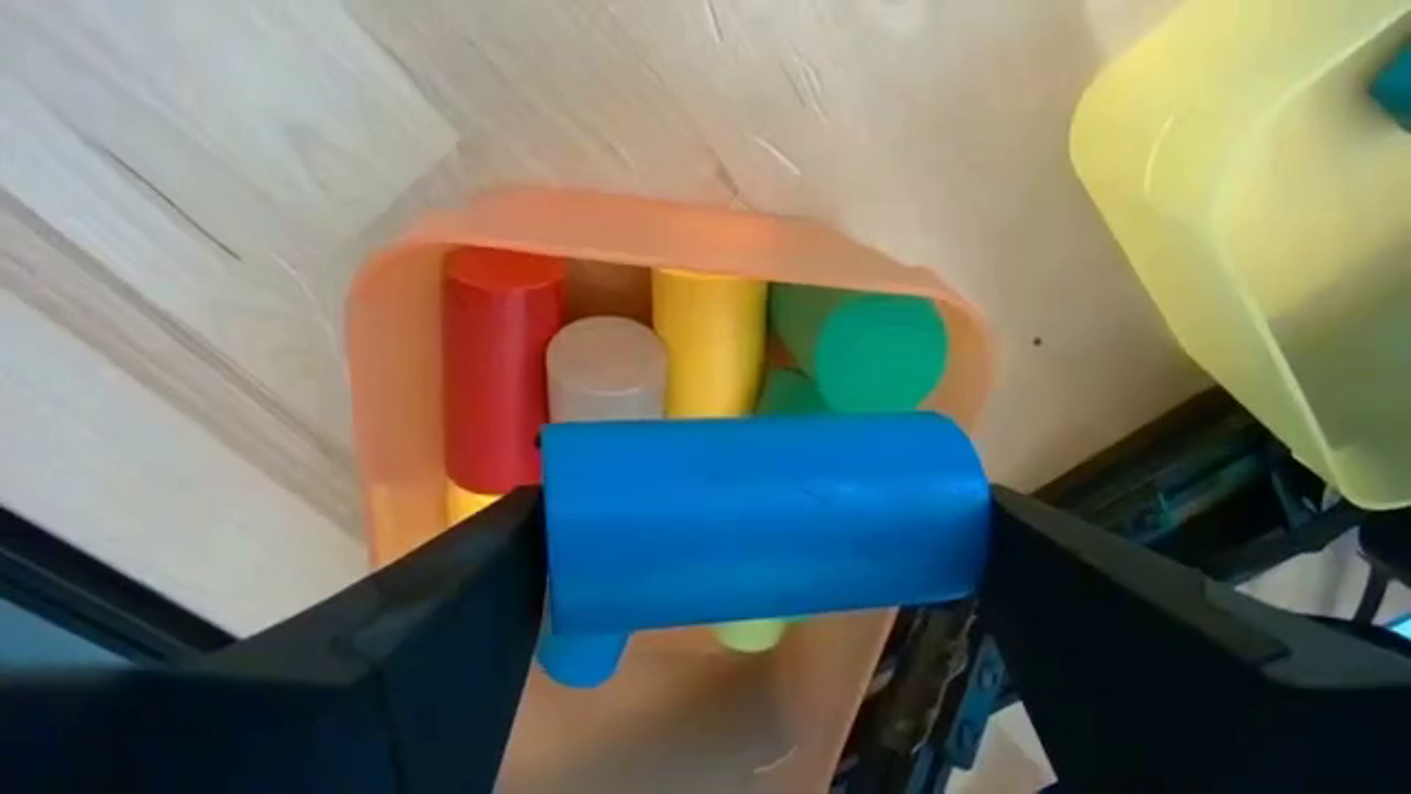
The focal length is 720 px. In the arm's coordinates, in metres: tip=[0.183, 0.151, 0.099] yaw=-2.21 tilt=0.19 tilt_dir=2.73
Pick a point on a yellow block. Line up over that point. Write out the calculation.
Yellow block: pixel (708, 307)
Spot straight below the gripper: (771, 512)
Error right in the picture ~ -0.006 m
Error up in the picture ~ 0.000 m
Picture right, in the arm's axes = (cos(yaw), sin(yaw)) = (cos(-2.21), sin(-2.21)) = (-0.597, -0.803)
Picture up, in the arm's axes = (-sin(yaw), cos(yaw)) = (0.803, -0.597)
Move = error right * picture right + error up * picture up = -0.006 * (-0.597, -0.803) + 0.000 * (0.803, -0.597) = (0.004, 0.005) m
New position = tip + move = (0.183, 0.151) + (0.004, 0.005) = (0.187, 0.156) m
Length of the move = sqrt(0.004**2 + 0.005**2) = 0.006 m
Lined up to begin with (within 0.02 m)? 0.006 < 0.02, so yes
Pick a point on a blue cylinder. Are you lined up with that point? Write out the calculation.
Blue cylinder: pixel (766, 517)
Spot straight below the gripper: (771, 512)
Error right in the picture ~ -0.003 m
Error up in the picture ~ 0.010 m
Picture right, in the arm's axes = (cos(yaw), sin(yaw)) = (cos(-2.21), sin(-2.21)) = (-0.597, -0.803)
Picture up, in the arm's axes = (-sin(yaw), cos(yaw)) = (0.803, -0.597)
Move = error right * picture right + error up * picture up = -0.003 * (-0.597, -0.803) + 0.010 * (0.803, -0.597) = (0.010, -0.004) m
New position = tip + move = (0.183, 0.151) + (0.010, -0.004) = (0.193, 0.147) m
Length of the move = sqrt(0.010**2 + (-0.004)**2) = 0.011 m
Lined up (within 0.02 m)? 0.011 < 0.02, so yes
